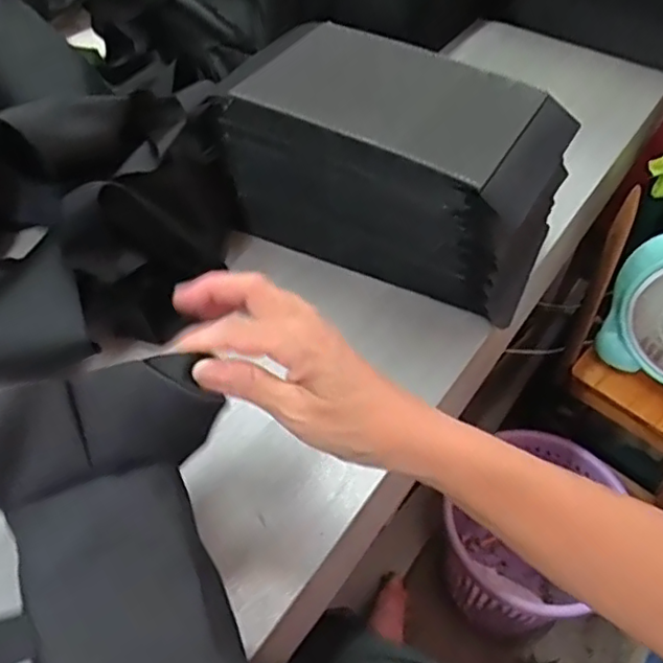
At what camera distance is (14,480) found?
1.094 ft

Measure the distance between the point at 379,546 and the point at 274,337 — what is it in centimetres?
66.4

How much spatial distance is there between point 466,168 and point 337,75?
13.8cm

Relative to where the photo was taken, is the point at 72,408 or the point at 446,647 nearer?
the point at 72,408

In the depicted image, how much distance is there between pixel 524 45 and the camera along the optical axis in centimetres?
92.4

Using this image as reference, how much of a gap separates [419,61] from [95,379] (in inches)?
14.24

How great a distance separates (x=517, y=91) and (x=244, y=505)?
38.8cm

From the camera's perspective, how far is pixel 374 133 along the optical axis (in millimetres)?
576

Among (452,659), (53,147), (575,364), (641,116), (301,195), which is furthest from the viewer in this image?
(452,659)

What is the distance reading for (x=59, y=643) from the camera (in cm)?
31.0

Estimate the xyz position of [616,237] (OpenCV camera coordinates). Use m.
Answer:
(0.337, -0.111, 0.772)

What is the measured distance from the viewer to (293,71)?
0.575 metres

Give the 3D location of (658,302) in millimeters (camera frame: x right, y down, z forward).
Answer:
(431, -38, 859)

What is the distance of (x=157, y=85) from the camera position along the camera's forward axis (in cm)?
69.7

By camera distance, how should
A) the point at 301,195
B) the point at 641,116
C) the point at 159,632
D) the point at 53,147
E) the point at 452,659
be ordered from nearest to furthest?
1. the point at 159,632
2. the point at 53,147
3. the point at 301,195
4. the point at 641,116
5. the point at 452,659

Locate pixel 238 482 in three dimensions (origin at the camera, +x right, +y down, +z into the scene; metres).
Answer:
(-0.069, 0.112, 0.485)

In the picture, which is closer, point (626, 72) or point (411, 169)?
point (411, 169)

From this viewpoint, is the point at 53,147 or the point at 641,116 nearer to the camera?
the point at 53,147

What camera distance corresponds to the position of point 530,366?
0.982 metres

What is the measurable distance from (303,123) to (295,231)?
0.116m

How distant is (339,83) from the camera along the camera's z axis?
566 millimetres

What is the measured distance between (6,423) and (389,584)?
2.295ft

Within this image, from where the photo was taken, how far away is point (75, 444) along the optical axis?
343 millimetres
